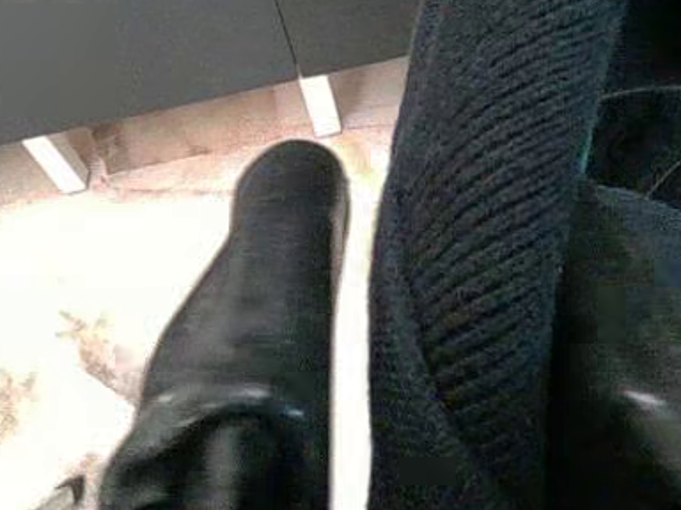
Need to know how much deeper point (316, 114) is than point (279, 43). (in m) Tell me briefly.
0.224 metres more distance.
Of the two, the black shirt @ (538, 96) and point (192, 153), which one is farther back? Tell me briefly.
Point (192, 153).
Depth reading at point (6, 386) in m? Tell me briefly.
Around 0.955 metres.
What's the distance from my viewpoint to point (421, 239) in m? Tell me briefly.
Its depth is about 0.062 metres.
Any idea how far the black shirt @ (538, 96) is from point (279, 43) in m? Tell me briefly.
Approximately 0.758 metres.
